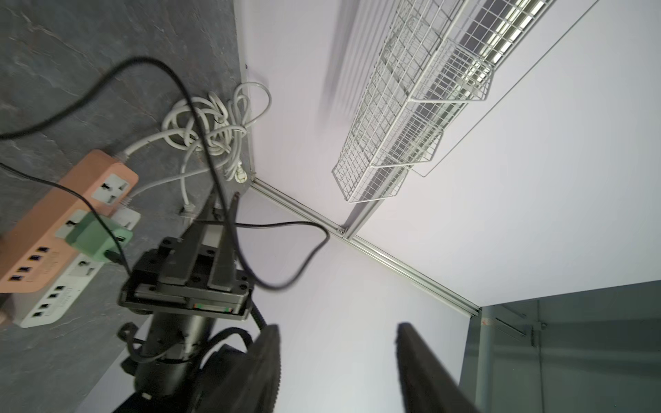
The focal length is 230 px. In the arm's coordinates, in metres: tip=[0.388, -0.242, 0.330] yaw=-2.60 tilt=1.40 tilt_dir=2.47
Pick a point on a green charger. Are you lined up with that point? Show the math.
Green charger: at (100, 239)
Spot straight below the gripper: left of the picture
Error right in the picture ≈ -0.121 m (as if seen from straight overhead; perspective puts the point's pixel right of the landing spot)
Error up in the picture ≈ -0.171 m
Picture right, in the arm's axes = (cos(yaw), sin(yaw)) = (cos(-2.60), sin(-2.60)) = (-0.857, -0.516)
Picture up, in the arm's axes = (-sin(yaw), cos(yaw)) = (0.516, -0.857)
Move = error right × picture right + error up × picture up = -0.121 × (-0.857, -0.516) + (-0.171) × (0.516, -0.857) = (0.015, 0.209) m
New position = tip + move = (0.388, -0.242) + (0.015, 0.209) = (0.403, -0.033) m
Distance to move = √(0.015² + 0.209²) = 0.210 m
Lined up (within 0.02 m)? 0.210 ≥ 0.02, so no
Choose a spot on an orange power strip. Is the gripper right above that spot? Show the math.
Orange power strip: at (60, 221)
Spot straight below the gripper: left of the picture
Error right in the picture ≈ -0.117 m (as if seen from straight overhead; perspective puts the point's pixel right of the landing spot)
Error up in the picture ≈ -0.162 m
Picture right, in the arm's axes = (cos(yaw), sin(yaw)) = (cos(-2.60), sin(-2.60)) = (-0.857, -0.516)
Picture up, in the arm's axes = (-sin(yaw), cos(yaw)) = (0.516, -0.857)
Move = error right × picture right + error up × picture up = -0.117 × (-0.857, -0.516) + (-0.162) × (0.516, -0.857) = (0.017, 0.199) m
New position = tip + move = (0.388, -0.242) + (0.017, 0.199) = (0.405, -0.043) m
Distance to move = √(0.017² + 0.199²) = 0.200 m
Lined up (within 0.02 m)? 0.200 ≥ 0.02, so no
